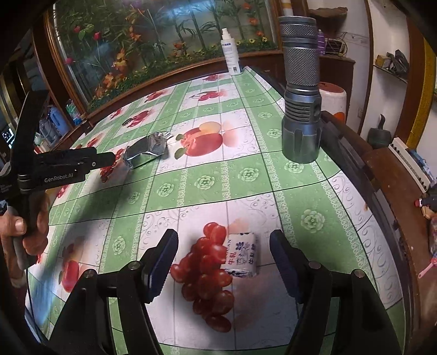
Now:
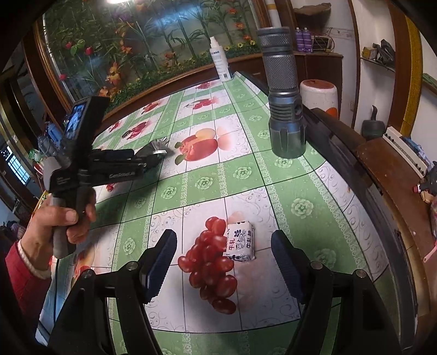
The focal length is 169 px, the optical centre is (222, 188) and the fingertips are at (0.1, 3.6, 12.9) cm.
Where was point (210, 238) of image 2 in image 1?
[208, 247]
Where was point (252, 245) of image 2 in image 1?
[255, 260]
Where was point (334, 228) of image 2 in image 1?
[346, 248]
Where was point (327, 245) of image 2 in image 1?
[337, 265]
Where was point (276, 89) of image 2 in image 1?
[295, 85]
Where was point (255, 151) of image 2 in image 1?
[264, 151]
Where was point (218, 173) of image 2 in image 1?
[221, 173]
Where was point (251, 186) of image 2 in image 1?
[258, 191]
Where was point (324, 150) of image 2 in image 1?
[338, 158]
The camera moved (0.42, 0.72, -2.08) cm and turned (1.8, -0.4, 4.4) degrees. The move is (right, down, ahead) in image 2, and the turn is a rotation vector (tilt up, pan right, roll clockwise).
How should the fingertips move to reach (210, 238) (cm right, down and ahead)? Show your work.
Same point in image 1: (208, 247)
Lens distortion: small
Without the rotation = (208, 247) rotated by (-1.8, 0.4, -4.4) degrees = (214, 254)
Shift in y = 254 - 238 = 16 px
Pixels from centre = 254 - 188 = 66 px
Depth = (focal length * move down - pixels from centre * move ahead) / shift = (169 * 0.72 - 66 * (-2.08)) / 16 = (121.68 - (-137.28)) / 16 = 258.96 / 16 = 16.2 cm
Right of the camera: about -1.2 cm
Down from the camera: about 5.0 cm
Offset = (right, down, depth) - fingertips = (-1.2, 5.0, 16.2) - (0.1, 3.6, 12.9) = (-1.3, 1.4, 3.3) cm
Would the fingertips close on that exact spot? no
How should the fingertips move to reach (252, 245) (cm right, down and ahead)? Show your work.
Same point in image 1: (255, 260)
Lens distortion: too large to triangulate
Estimated depth: about 13.5 cm
Right of the camera: about 2.5 cm
Down from the camera: about 4.8 cm
Offset = (right, down, depth) - fingertips = (2.5, 4.8, 13.5) - (0.1, 3.6, 12.9) = (2.4, 1.2, 0.6) cm
Would the fingertips close on that exact spot? maybe
